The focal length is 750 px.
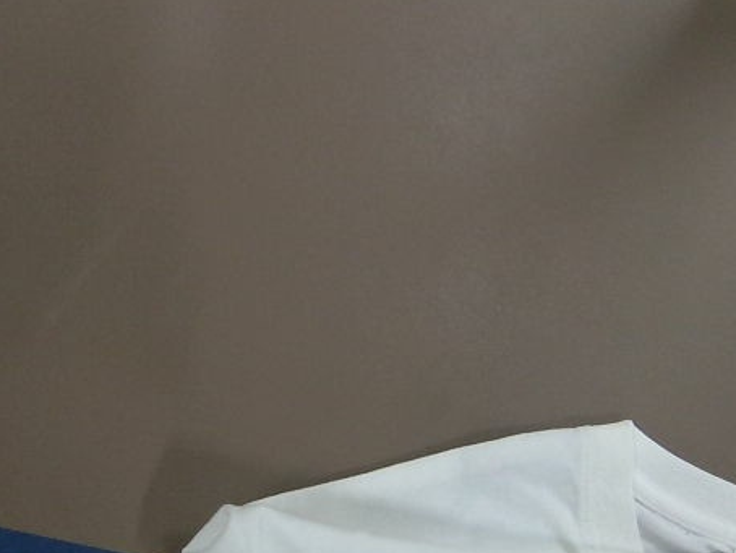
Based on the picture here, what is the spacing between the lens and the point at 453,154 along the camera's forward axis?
0.35m

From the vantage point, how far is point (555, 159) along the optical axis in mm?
369

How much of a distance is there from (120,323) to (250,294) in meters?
0.05

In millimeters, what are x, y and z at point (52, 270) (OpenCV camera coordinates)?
(-118, -3, 274)

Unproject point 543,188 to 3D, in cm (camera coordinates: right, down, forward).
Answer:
(8.2, -4.1, 36.2)

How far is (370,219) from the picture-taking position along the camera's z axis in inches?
12.83

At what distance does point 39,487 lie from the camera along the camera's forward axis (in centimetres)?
25.2

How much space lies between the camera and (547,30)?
389 millimetres

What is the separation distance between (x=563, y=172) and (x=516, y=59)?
0.06m

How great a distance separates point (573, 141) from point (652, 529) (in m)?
0.18

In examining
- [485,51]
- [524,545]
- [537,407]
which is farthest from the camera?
[485,51]

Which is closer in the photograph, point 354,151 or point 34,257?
point 34,257

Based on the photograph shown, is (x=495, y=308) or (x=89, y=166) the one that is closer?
(x=89, y=166)

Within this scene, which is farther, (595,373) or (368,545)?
(595,373)

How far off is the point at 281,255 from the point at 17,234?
0.10 metres

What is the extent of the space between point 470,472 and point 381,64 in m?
0.18

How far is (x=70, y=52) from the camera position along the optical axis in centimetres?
29.9

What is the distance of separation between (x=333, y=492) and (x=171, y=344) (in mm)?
84

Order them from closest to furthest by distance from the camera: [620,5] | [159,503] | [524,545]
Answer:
1. [159,503]
2. [524,545]
3. [620,5]

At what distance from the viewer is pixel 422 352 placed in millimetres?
317

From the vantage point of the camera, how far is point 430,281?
1.075ft

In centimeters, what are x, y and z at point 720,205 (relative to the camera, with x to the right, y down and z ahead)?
(17.7, -3.6, 39.7)

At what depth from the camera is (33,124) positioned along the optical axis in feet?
0.94
